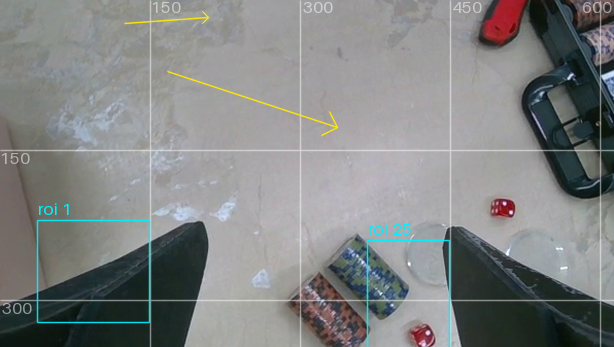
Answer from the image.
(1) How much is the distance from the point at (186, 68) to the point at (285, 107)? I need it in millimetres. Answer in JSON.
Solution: {"result_mm": 101}
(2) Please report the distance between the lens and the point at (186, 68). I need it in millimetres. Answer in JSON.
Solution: {"result_mm": 433}
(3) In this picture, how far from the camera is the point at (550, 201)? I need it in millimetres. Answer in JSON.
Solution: {"result_mm": 445}
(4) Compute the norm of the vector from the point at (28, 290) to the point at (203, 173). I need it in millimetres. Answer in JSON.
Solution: {"result_mm": 156}
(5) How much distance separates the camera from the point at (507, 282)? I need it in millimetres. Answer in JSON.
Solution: {"result_mm": 90}
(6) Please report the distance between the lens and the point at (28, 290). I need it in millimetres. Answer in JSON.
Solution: {"result_mm": 342}
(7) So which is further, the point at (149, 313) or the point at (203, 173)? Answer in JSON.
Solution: {"result": "point at (203, 173)"}
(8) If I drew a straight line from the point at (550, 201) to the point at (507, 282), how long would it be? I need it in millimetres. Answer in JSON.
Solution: {"result_mm": 415}
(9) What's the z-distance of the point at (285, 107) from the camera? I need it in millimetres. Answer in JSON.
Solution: {"result_mm": 436}
